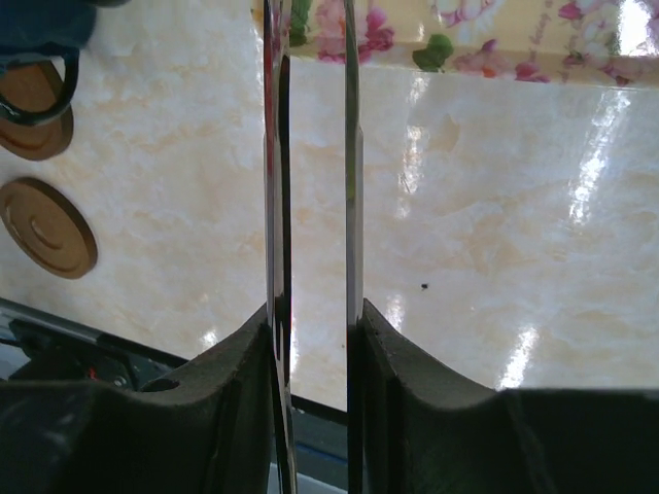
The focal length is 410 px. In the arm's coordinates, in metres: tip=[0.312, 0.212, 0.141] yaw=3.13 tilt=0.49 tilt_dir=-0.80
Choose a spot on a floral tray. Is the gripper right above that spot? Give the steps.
Floral tray: pixel (593, 41)
Spot straight below the gripper: (394, 186)
Gap right in the picture ≈ 0.085 m
Gap up in the picture ≈ 0.085 m
Picture right, in the arm's axes = (cos(yaw), sin(yaw)) = (cos(3.13), sin(3.13)) = (-1.000, 0.012)
Picture up, in the arm's axes = (-sin(yaw), cos(yaw)) = (-0.012, -1.000)
Move = gap right * picture right + gap up * picture up = 0.085 * (-1.000, 0.012) + 0.085 * (-0.012, -1.000) = (-0.086, -0.084) m
Target = tip + move = (0.312, 0.212) + (-0.086, -0.084) = (0.226, 0.128) m
Distance to move = sqrt((-0.086)^2 + (-0.084)^2) = 0.120 m
Lined up (within 0.02 m)? 0.120 >= 0.02, so no
